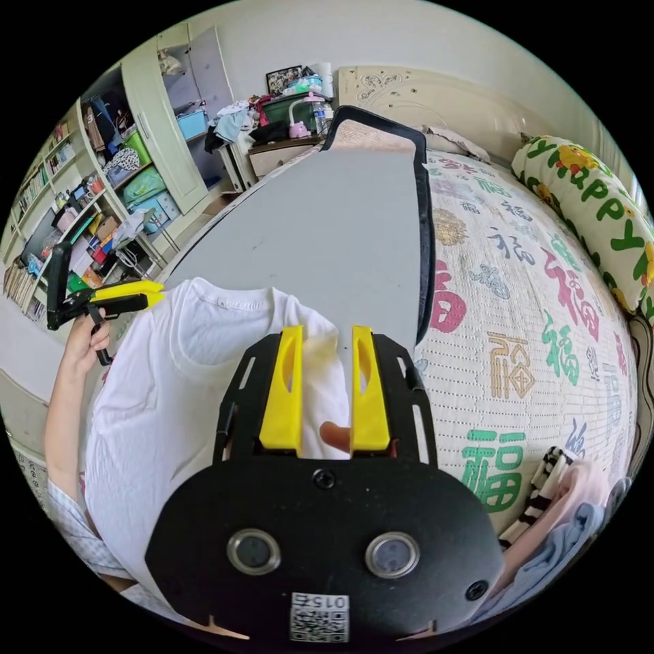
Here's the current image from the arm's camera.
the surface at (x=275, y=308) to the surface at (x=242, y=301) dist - 6.2 cm.
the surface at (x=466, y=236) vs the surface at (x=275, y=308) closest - The surface at (x=275, y=308).
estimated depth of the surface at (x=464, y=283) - 23.5 cm.
